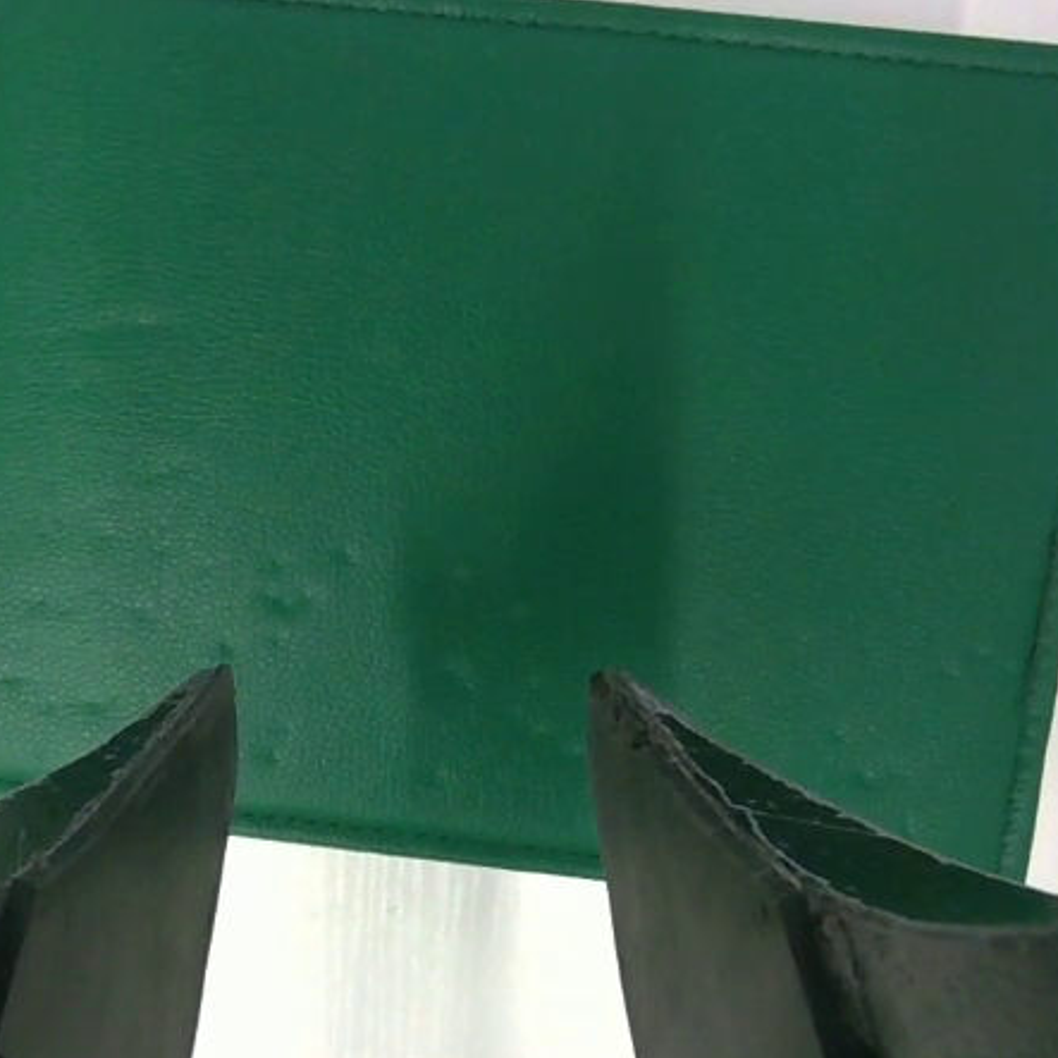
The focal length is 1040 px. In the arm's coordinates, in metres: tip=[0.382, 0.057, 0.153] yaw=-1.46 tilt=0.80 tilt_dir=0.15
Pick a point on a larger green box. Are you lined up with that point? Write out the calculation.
Larger green box: at (533, 328)
Spot straight below the gripper: (422, 633)
Gap right in the picture ≈ 0.022 m
Gap up in the picture ≈ 0.059 m
Picture right, in the arm's axes = (cos(yaw), sin(yaw)) = (cos(-1.46), sin(-1.46)) = (0.111, -0.994)
Picture up, in the arm's axes = (-sin(yaw), cos(yaw)) = (0.994, 0.111)
Move = gap right × picture right + gap up × picture up = 0.022 × (0.111, -0.994) + 0.059 × (0.994, 0.111) = (0.061, -0.015) m
Target = tip + move = (0.382, 0.057) + (0.061, -0.015) = (0.443, 0.042) m
Length of the move = √(0.061² + (-0.015)²) = 0.063 m
Lined up (within 0.02 m)? 0.063 ≥ 0.02, so no
